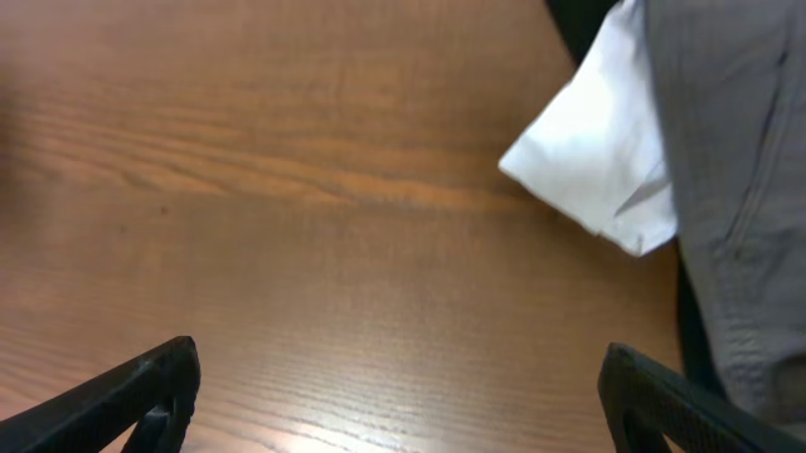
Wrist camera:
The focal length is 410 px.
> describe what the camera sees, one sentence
A brown wood-grain surface, mostly bare, with grey fabric and a piece of white material at the right, and two dark gripper fingers at the bottom corners.
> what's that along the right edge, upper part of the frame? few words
grey fabric with a seam
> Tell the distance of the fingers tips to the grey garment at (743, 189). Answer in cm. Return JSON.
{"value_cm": 22.4}
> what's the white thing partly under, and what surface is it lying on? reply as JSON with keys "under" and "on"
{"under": "grey fabric", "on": "wooden surface"}
